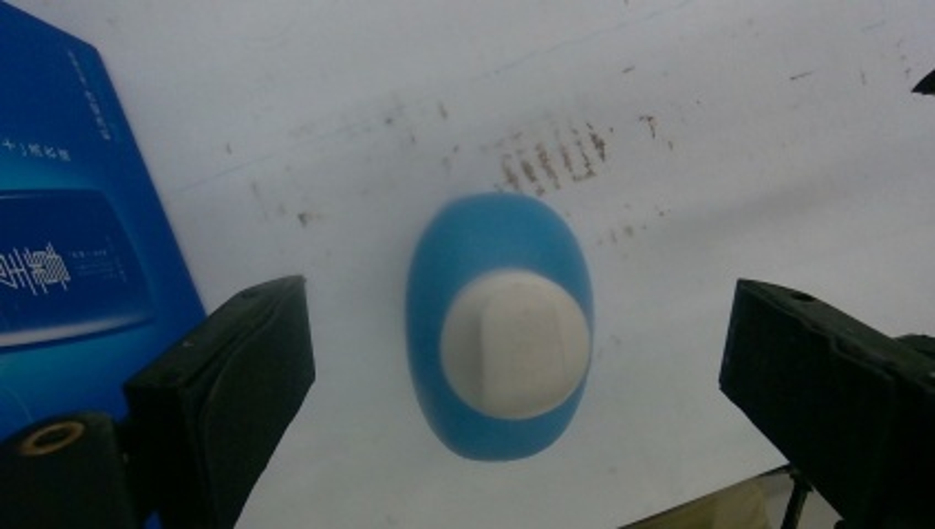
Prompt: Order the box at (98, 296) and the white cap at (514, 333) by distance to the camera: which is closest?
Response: The white cap

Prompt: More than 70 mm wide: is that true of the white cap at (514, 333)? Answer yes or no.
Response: No

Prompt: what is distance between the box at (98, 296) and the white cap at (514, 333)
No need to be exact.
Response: ~20 cm

